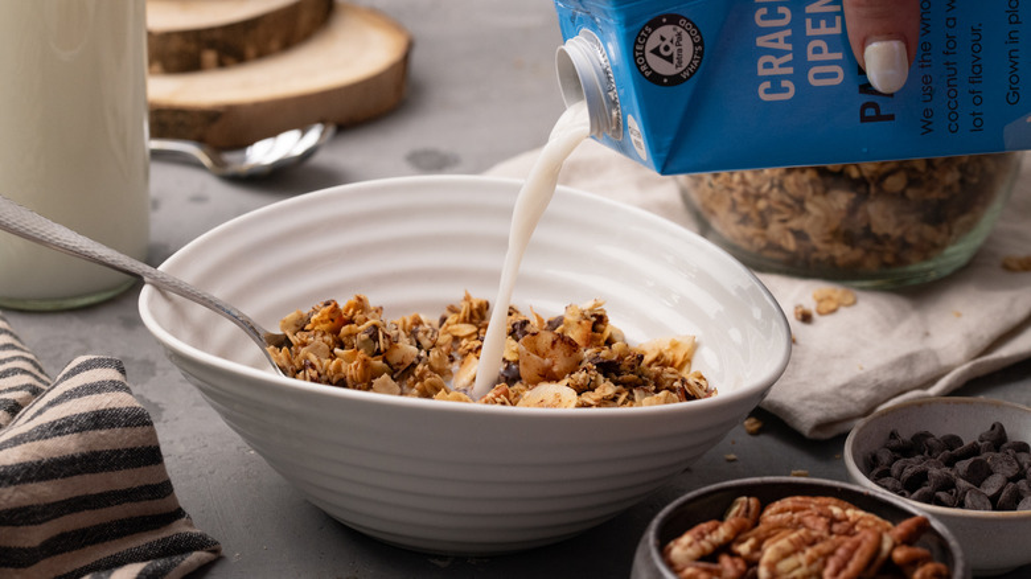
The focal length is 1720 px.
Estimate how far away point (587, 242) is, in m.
0.57
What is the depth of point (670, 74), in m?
0.47
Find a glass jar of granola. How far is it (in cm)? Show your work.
Location: (857, 217)
Edge pixels: (701, 222), (999, 209)
Size in pixels = √((999 - 701)² + (222 - 209)²) = 298 px
Physical size ≈ 10.5 cm
Depth = focal length × physical size / size in pixels = 1720 × 10.5 / 298 = 60.6 cm
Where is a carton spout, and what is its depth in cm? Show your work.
Location: (590, 82)
Edge pixels: (571, 37), (615, 139)
Size in pixels = √((615 - 571)² + (139 - 37)²) = 111 px
Physical size ≈ 3.2 cm
Depth = focal length × physical size / size in pixels = 1720 × 3.2 / 111 = 49.6 cm
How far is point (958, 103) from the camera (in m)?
0.50
